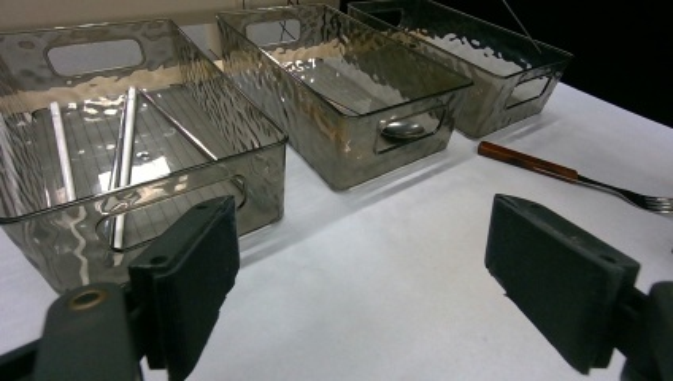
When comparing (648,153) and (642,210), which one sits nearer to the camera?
(642,210)

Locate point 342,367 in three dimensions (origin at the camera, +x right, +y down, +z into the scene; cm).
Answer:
(0.3, 10.1, 19.7)

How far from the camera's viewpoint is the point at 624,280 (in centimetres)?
6.2

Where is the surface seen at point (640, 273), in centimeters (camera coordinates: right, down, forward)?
(23.9, 6.5, 26.8)

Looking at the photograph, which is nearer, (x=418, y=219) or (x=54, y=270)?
(x=54, y=270)

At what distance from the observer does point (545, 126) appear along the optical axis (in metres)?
0.434

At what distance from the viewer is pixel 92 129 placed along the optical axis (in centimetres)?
33.4

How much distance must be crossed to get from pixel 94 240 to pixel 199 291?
0.151 meters

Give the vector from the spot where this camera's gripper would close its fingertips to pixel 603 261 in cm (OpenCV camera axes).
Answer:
(4.1, 0.6, -4.9)

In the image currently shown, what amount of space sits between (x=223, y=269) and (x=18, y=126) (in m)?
0.305

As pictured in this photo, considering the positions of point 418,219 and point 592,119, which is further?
point 592,119

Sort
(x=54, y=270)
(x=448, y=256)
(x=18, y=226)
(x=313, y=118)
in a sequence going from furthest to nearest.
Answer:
(x=313, y=118) > (x=448, y=256) > (x=54, y=270) > (x=18, y=226)

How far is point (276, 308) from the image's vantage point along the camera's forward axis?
8.65 inches

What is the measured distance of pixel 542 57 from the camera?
1.430 ft

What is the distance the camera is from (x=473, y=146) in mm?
382

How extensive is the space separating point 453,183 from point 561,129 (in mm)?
210

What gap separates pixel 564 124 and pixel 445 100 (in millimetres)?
239

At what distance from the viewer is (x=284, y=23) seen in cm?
45.4

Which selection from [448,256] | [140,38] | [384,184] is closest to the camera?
[448,256]

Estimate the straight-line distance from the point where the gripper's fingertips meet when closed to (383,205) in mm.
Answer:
189

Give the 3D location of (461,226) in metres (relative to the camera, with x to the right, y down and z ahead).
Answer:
(0.105, 0.030, 0.289)

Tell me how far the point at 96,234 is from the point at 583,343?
8.36 inches

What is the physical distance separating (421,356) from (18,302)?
0.805 ft

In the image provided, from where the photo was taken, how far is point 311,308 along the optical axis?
222 millimetres

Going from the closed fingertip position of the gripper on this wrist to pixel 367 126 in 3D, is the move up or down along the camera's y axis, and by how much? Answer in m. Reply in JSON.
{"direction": "up", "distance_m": 0.058}

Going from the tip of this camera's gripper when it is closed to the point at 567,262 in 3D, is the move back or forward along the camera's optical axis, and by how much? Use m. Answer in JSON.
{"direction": "back", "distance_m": 0.043}

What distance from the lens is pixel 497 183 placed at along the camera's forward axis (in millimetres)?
338
